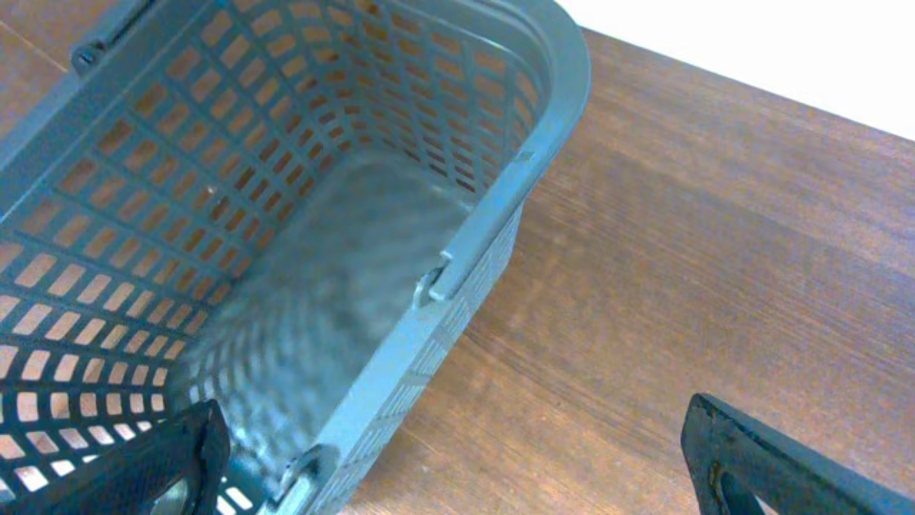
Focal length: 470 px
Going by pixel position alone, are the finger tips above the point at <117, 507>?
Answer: yes
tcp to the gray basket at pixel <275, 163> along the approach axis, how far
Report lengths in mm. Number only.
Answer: 384
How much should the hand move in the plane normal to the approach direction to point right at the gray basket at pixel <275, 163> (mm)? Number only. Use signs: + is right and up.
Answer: (-183, -46)
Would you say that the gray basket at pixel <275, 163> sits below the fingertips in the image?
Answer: no
